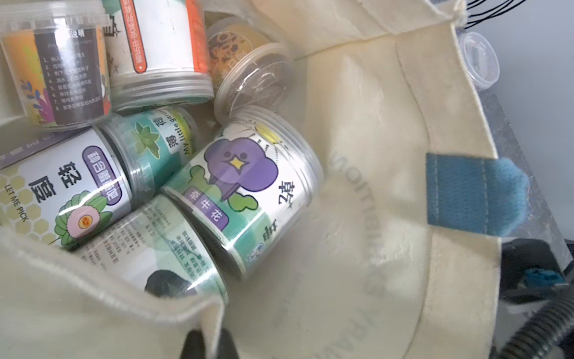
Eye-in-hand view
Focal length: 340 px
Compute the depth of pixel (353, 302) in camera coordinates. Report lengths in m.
approximately 0.204 meters
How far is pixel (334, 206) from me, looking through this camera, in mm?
approximately 224 millimeters
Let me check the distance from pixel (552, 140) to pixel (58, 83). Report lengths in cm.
approximately 70.7 centimeters
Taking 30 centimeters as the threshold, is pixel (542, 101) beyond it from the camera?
yes
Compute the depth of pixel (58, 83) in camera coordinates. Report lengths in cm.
approximately 15.0 centimeters
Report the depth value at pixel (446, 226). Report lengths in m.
approximately 0.199 meters
